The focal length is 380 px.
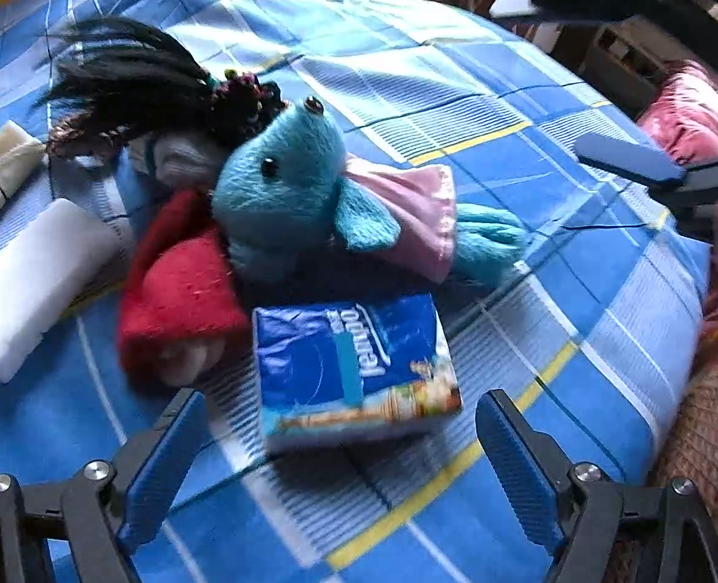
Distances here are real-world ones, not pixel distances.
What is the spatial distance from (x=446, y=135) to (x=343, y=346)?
8.02 inches

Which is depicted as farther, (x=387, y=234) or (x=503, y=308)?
(x=503, y=308)

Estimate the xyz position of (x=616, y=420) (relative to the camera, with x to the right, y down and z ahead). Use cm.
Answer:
(13.9, 6.9, 16.1)

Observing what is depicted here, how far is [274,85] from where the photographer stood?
168mm

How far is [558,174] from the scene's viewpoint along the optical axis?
0.27 meters

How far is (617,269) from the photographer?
22.4 cm

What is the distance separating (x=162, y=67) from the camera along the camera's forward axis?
14.2 centimetres

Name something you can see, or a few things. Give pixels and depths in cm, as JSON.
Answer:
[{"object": "blue tissue pack", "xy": [350, 361], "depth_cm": 13.4}, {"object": "white foam block", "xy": [31, 276], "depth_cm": 13.0}, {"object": "pink cloth", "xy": [411, 210], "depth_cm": 15.6}, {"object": "blue checked bedspread", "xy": [467, 60], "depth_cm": 35.4}, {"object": "black-haired doll", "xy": [129, 84], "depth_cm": 13.6}]

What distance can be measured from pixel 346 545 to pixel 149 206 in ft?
0.64

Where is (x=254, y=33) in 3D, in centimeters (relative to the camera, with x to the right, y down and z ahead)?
(-10.2, -25.9, 30.5)

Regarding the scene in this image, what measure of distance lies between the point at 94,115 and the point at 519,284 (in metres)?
0.25

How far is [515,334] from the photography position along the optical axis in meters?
0.18

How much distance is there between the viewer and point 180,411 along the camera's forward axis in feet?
0.31

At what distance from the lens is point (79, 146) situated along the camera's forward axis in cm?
18.2

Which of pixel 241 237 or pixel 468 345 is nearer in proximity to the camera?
pixel 241 237

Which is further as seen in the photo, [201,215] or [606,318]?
[606,318]

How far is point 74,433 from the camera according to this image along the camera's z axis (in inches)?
4.70

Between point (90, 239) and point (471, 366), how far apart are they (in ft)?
0.64
